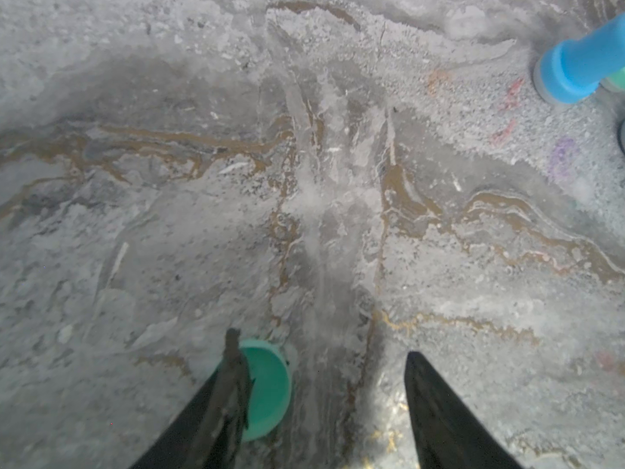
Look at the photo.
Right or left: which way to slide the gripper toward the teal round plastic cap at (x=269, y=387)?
left
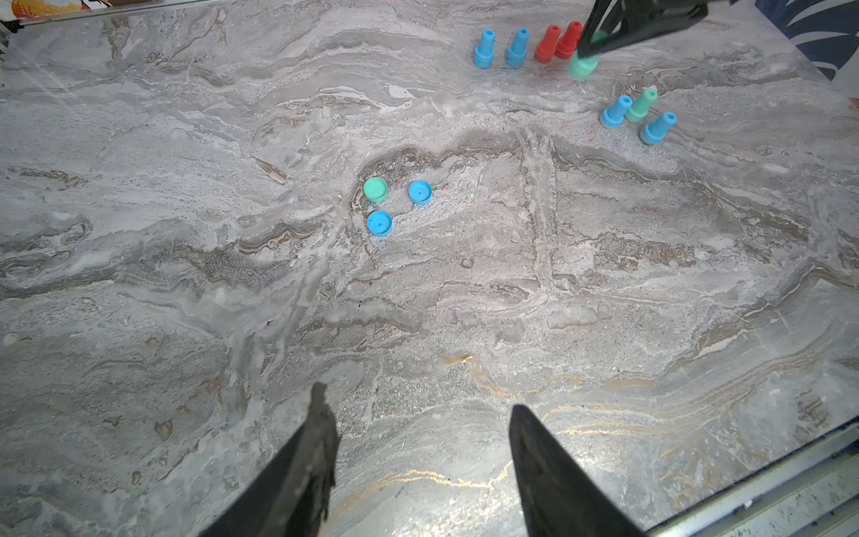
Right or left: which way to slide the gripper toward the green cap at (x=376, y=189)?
left
